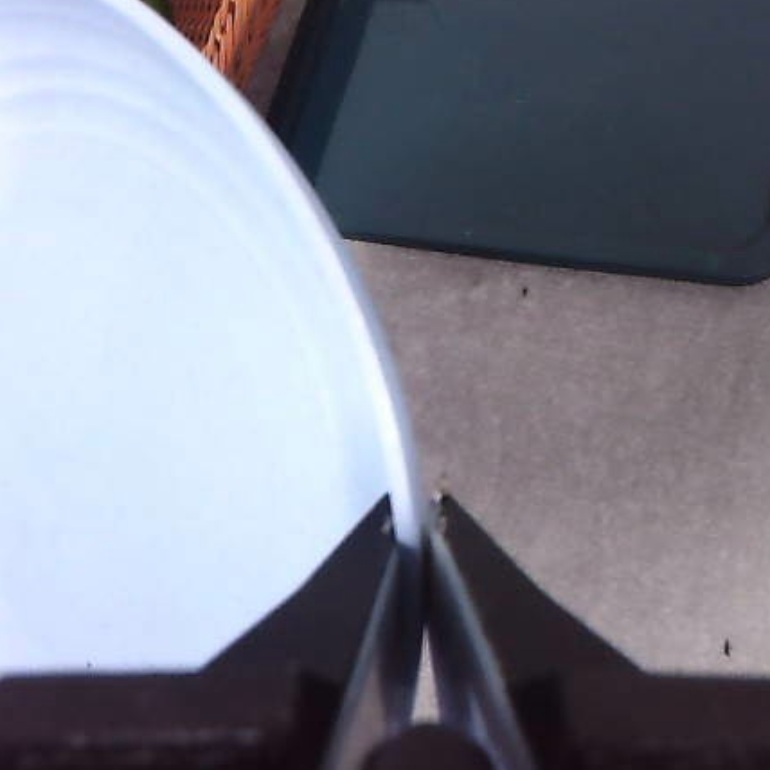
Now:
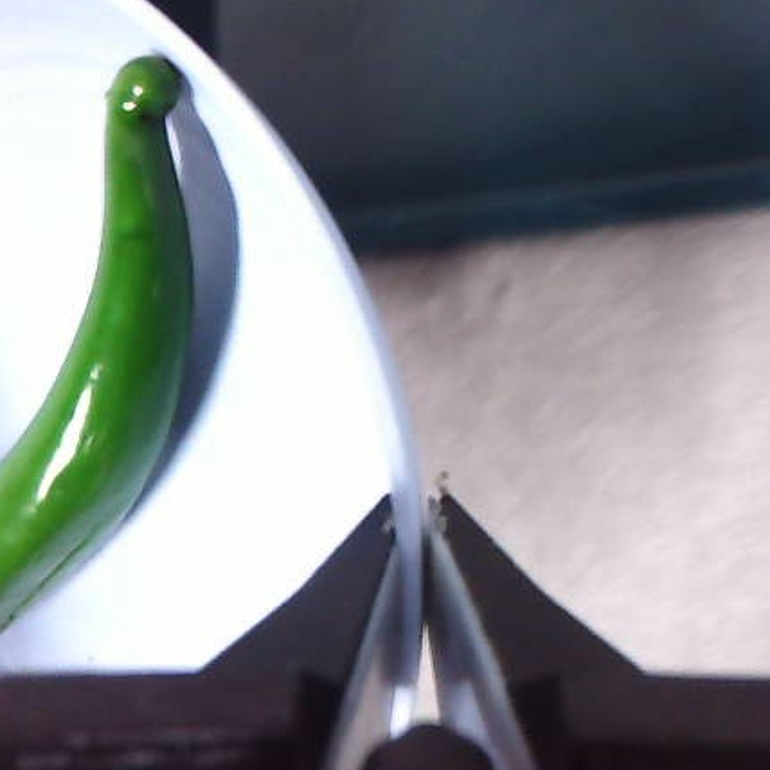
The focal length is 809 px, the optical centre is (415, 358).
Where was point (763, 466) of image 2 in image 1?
[662, 429]
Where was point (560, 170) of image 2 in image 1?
[580, 230]
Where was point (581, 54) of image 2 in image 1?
[610, 170]
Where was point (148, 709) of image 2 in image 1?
on the gripper
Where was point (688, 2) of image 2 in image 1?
[679, 160]
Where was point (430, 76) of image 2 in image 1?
[512, 157]
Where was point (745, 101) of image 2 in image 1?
[699, 219]
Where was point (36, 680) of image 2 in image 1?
on the gripper
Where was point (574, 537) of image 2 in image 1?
[528, 457]
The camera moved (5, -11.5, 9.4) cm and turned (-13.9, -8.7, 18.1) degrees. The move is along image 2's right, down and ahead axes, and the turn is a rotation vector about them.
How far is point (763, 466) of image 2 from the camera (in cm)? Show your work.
Same point in image 1: (662, 429)
Lens distortion: small
Without the rotation = (662, 429) rotated by (13.9, 8.7, -18.1) degrees = (788, 124)
Shift in y = 124 - 466 = -342 px
Pixels from centre = 124 - 358 = -234 px
Depth = (focal length * move down - pixels from centre * move ahead) / shift = (809 * (-11.5) - (-234) * 9.4) / (-342) = (-9303.5 - (-2199.6)) / (-342) = -7103.9 / (-342) = 20.8 cm
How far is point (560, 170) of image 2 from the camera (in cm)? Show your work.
Same point in image 1: (580, 230)
Lens distortion: small
Without the rotation = (580, 230) rotated by (13.9, 8.7, -18.1) degrees = (642, -64)
Shift in y = -64 - 170 = -234 px
Pixels from centre = -64 - 358 = -422 px
Depth = (focal length * move down - pixels from centre * move ahead) / shift = (809 * (-11.5) - (-422) * 9.4) / (-234) = (-9303.5 - (-3966.8)) / (-234) = -5336.7 / (-234) = 22.8 cm
